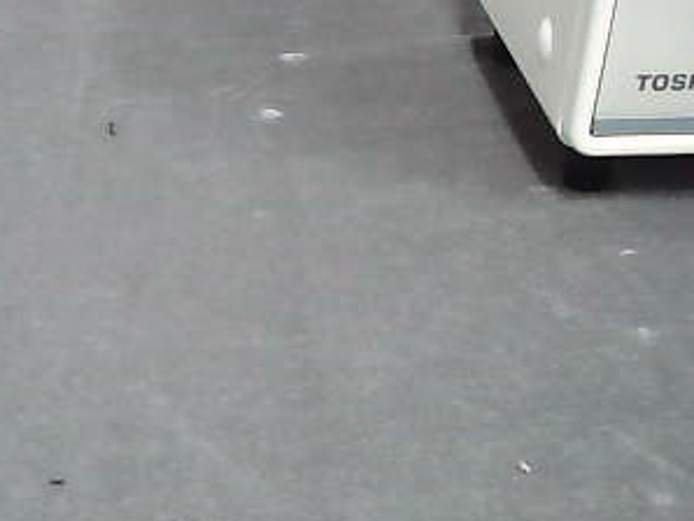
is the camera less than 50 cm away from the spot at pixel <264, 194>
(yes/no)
Yes
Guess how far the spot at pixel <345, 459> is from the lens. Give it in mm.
298 mm
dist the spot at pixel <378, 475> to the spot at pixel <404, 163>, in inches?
7.7 in
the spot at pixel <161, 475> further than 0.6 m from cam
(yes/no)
No
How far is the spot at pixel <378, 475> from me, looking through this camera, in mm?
293 mm
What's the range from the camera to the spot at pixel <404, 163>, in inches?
18.1 in
